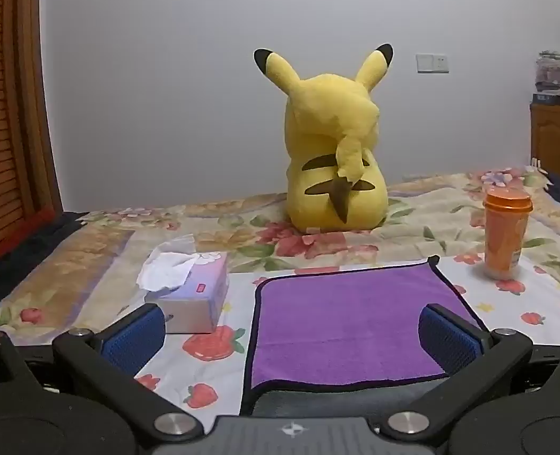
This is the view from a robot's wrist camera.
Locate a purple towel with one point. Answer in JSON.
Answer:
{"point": [346, 320]}
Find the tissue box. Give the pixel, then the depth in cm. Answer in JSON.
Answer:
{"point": [190, 291], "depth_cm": 49.4}
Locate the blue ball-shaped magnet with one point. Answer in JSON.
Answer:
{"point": null}
